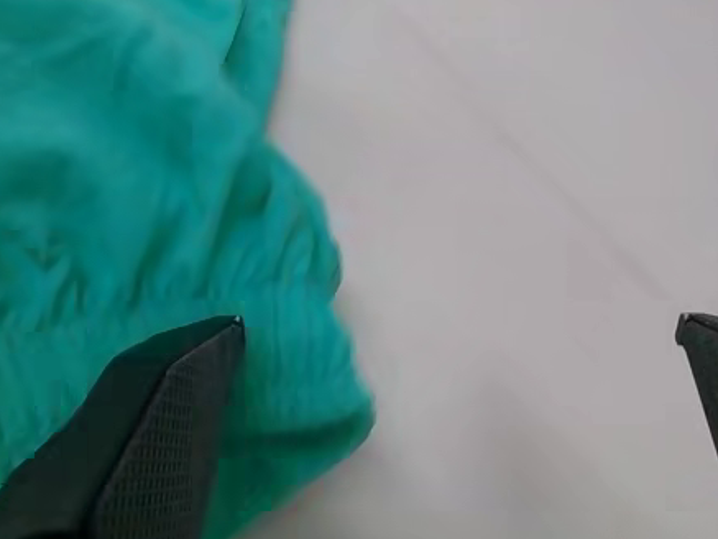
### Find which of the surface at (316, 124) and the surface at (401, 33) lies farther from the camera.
surface at (401, 33)

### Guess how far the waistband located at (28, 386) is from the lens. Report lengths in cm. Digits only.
9.3

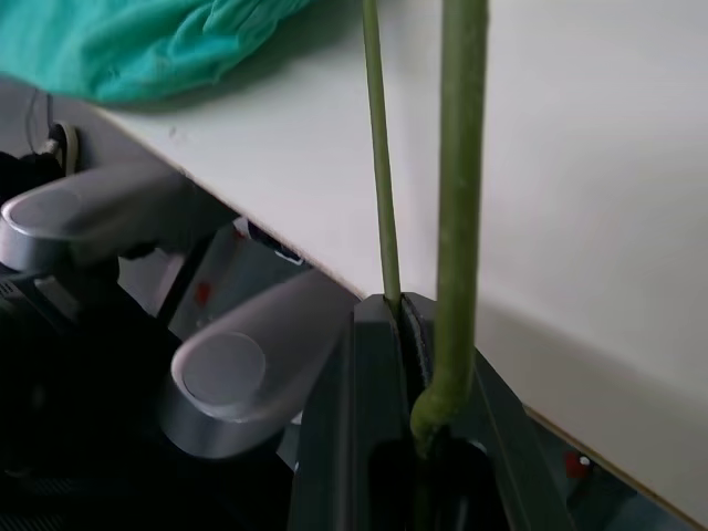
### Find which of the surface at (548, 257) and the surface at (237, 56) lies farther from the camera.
surface at (237, 56)

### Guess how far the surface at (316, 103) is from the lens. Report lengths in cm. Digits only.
14.5

